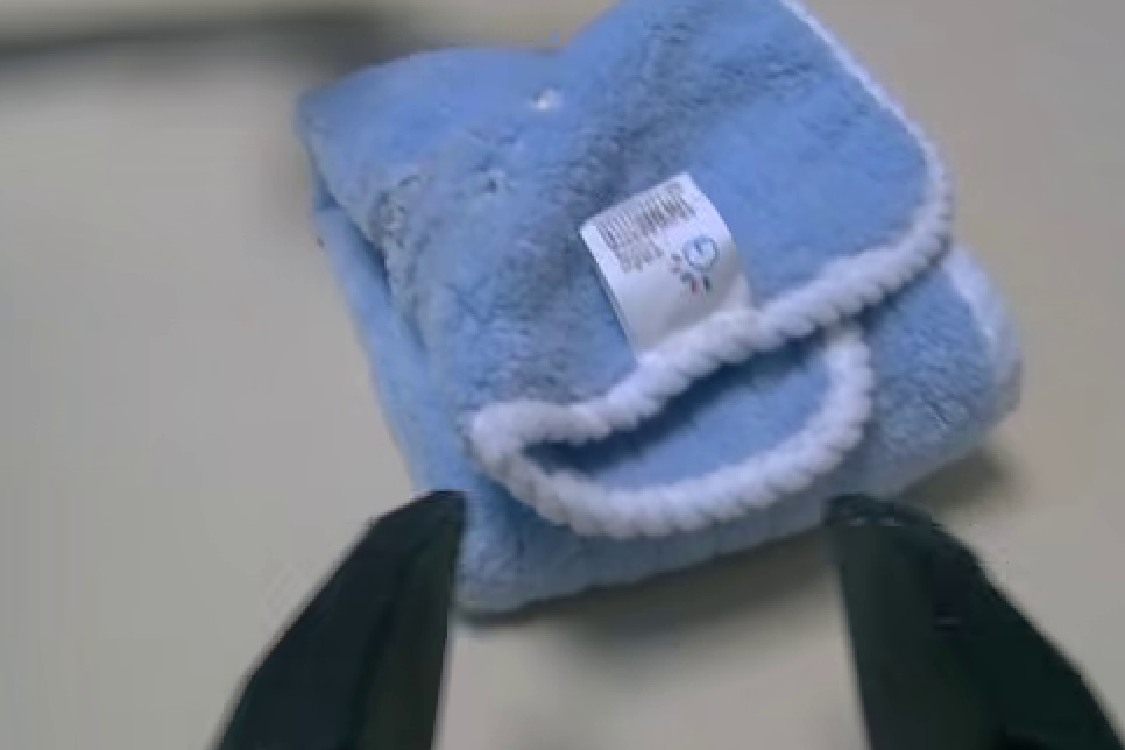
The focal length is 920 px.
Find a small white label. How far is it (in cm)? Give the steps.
Position in the image: (657, 257)
Opposite edges: (606, 289), (729, 232)
Span in the image = √((729 - 606)² + (289 - 232)²) = 136 px
Physical span ≈ 2.6 cm
Distance = focal length × physical span / span in the image = 920 × 2.6 / 136 = 17.6 cm
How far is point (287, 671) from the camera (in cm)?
8.3
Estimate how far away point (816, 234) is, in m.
0.171
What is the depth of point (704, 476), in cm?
15.8
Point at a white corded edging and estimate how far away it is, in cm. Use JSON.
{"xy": [706, 501], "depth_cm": 15.5}
